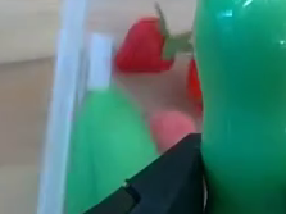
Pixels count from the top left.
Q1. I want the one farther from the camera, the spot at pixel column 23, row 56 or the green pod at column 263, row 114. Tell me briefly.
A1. Probably the spot at pixel column 23, row 56.

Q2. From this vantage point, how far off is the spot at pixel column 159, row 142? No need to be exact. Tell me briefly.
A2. 24 cm from the camera.

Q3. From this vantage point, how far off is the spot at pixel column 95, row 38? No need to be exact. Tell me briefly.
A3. Roughly 27 cm.

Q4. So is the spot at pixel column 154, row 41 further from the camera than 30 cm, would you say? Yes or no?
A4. no

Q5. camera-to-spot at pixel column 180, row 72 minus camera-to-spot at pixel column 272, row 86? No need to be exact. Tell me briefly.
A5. Around 20 cm deeper.

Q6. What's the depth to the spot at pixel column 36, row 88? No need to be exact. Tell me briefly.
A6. About 25 cm from the camera.

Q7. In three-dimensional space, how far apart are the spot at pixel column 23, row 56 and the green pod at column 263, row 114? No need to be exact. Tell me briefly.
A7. roughly 19 cm

